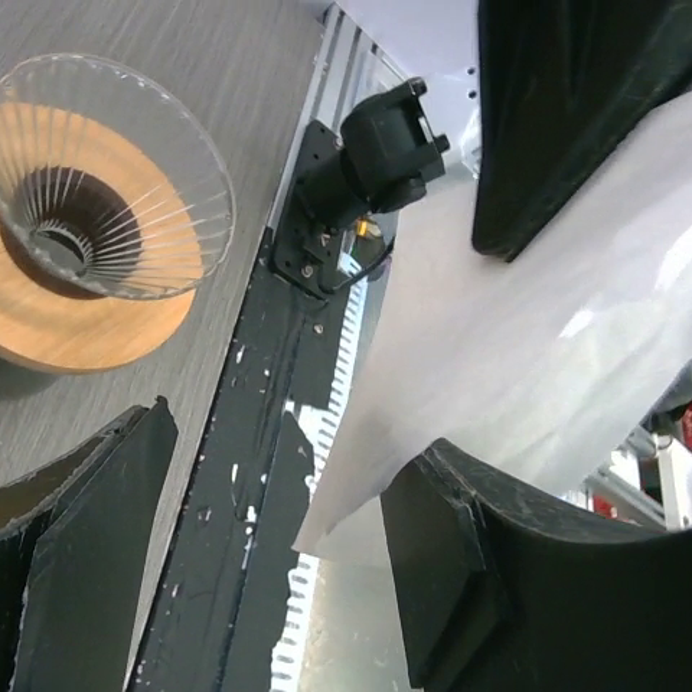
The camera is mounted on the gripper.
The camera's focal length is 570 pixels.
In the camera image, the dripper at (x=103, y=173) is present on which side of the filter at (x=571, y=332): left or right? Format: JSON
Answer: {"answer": "left"}
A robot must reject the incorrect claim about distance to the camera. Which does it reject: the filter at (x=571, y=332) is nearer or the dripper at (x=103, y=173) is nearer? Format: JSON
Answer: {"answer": "the dripper is nearer"}
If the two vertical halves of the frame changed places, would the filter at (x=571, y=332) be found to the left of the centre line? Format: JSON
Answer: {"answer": "yes"}
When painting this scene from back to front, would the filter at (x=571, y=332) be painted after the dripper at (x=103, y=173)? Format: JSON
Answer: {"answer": "yes"}
